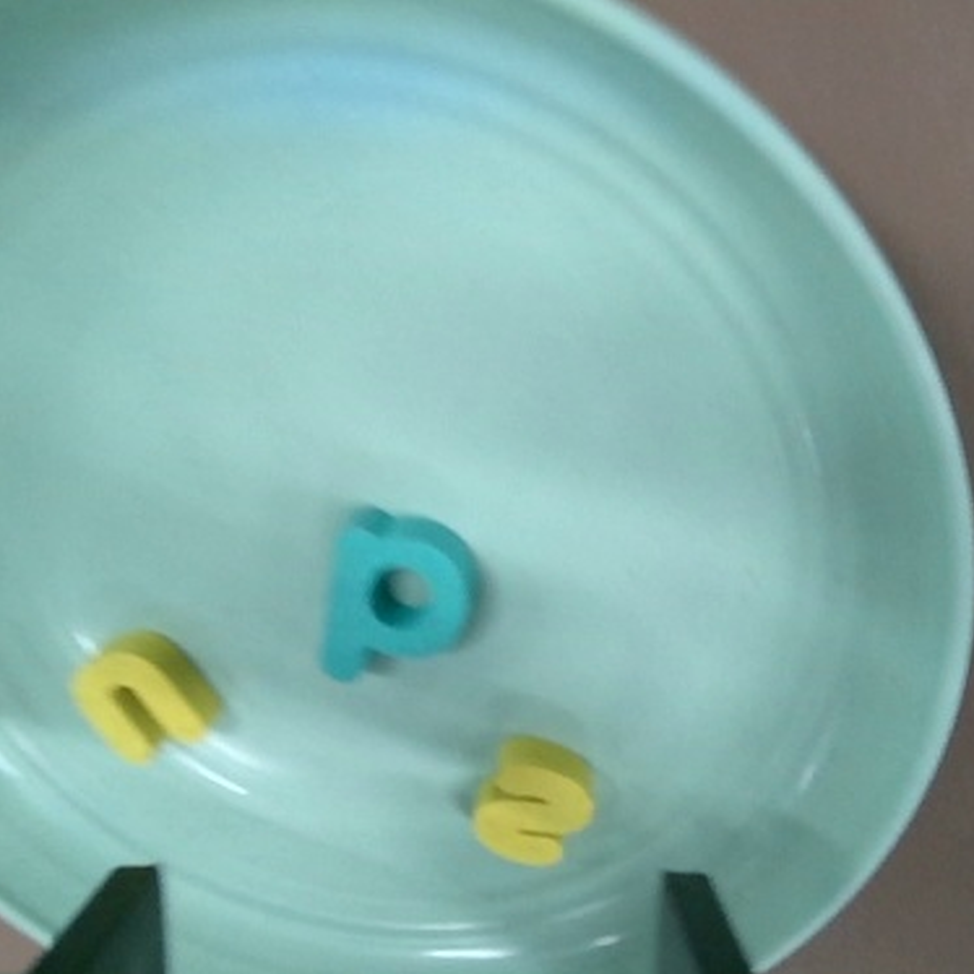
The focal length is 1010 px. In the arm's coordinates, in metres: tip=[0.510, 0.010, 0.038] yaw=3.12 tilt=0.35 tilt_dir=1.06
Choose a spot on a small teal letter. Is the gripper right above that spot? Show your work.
Small teal letter: pixel (407, 576)
Going straight down, the gripper lands at: (458, 777)
Offset right in the picture: about -0.008 m
Offset up in the picture: about 0.044 m
Picture right, in the arm's axes = (cos(yaw), sin(yaw)) = (cos(3.12), sin(3.12)) = (-1.000, 0.022)
Picture up, in the arm's axes = (-sin(yaw), cos(yaw)) = (-0.022, -1.000)
Move = offset right * picture right + offset up * picture up = -0.008 * (-1.000, 0.022) + 0.044 * (-0.022, -1.000) = (0.007, -0.044) m
Target = tip + move = (0.510, 0.010) + (0.007, -0.044) = (0.517, -0.034) m
Distance to move = sqrt(0.007^2 + (-0.044)^2) = 0.045 m
Lined up (within 0.02 m)? 0.045 >= 0.02, so no
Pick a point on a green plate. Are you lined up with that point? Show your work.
Green plate: pixel (180, 240)
Going straight down, the gripper lands at: (458, 777)
Offset right in the picture: about -0.042 m
Offset up in the picture: about 0.100 m
Picture right, in the arm's axes = (cos(yaw), sin(yaw)) = (cos(3.12), sin(3.12)) = (-1.000, 0.022)
Picture up, in the arm's axes = (-sin(yaw), cos(yaw)) = (-0.022, -1.000)
Move = offset right * picture right + offset up * picture up = -0.042 * (-1.000, 0.022) + 0.100 * (-0.022, -1.000) = (0.040, -0.101) m
Target = tip + move = (0.510, 0.010) + (0.040, -0.101) = (0.550, -0.091) m
Distance to move = sqrt(0.040^2 + (-0.101)^2) = 0.109 m
Lined up (within 0.02 m)? 0.109 >= 0.02, so no
